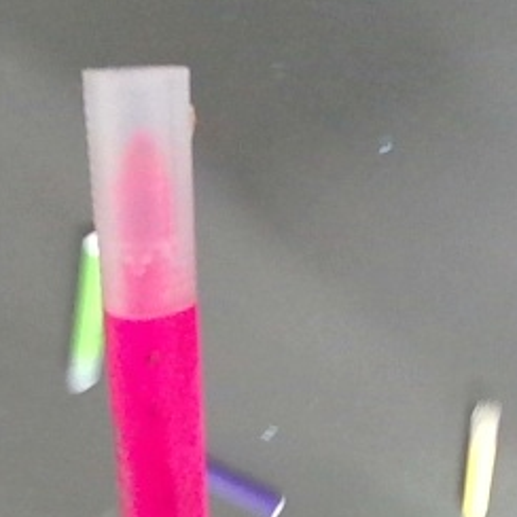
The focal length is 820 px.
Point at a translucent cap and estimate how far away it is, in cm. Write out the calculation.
Pixel: (140, 123)
Edges: (135, 69), (154, 316)
Apparent size = √((154 - 135)² + (316 - 69)²) = 248 px
Real size ≈ 3.6 cm
Distance from the camera = focal length · real size / apparent size = 820 · 3.6 / 248 = 11.9 cm
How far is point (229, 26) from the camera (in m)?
0.31
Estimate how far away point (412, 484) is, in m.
0.57
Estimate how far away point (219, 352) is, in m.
0.48
